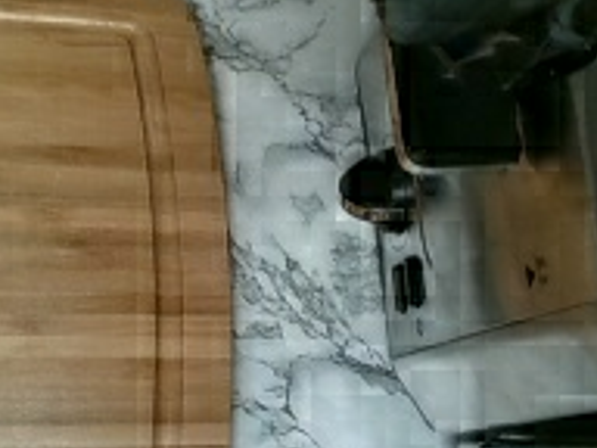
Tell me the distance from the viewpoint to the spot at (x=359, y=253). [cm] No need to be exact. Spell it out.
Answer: thirty-six centimetres
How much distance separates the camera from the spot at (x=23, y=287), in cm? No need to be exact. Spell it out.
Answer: thirty-two centimetres
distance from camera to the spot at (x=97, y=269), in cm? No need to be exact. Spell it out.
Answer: thirty-three centimetres
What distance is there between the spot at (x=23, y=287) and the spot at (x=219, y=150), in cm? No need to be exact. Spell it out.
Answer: eight centimetres
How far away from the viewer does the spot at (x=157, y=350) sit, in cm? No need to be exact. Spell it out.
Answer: thirty-three centimetres
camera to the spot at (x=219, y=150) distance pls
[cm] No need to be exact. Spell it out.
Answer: thirty-four centimetres
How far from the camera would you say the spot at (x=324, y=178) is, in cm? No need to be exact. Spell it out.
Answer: thirty-seven centimetres
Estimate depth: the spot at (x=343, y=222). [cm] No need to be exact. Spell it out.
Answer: thirty-six centimetres
